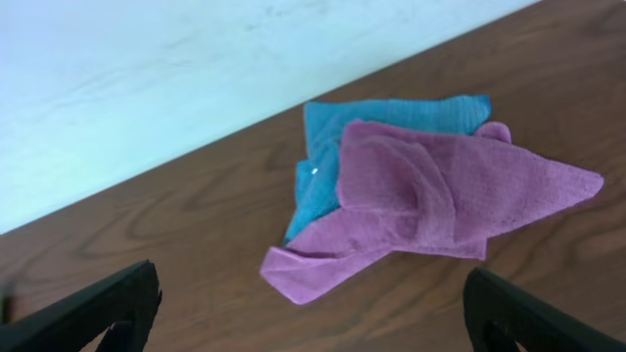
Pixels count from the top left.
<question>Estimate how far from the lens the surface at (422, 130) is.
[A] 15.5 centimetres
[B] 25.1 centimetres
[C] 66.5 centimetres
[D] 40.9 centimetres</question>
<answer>D</answer>
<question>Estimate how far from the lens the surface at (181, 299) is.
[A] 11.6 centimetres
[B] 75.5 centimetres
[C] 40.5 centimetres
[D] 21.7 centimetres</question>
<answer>C</answer>
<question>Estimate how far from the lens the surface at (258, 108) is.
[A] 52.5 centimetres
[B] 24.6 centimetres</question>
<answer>A</answer>
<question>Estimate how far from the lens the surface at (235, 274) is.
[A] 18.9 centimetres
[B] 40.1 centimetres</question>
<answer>B</answer>
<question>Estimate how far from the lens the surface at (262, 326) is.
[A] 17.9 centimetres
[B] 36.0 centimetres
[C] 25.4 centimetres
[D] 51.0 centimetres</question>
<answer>B</answer>
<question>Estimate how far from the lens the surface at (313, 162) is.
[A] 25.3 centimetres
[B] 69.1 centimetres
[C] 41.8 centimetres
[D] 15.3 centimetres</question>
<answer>C</answer>
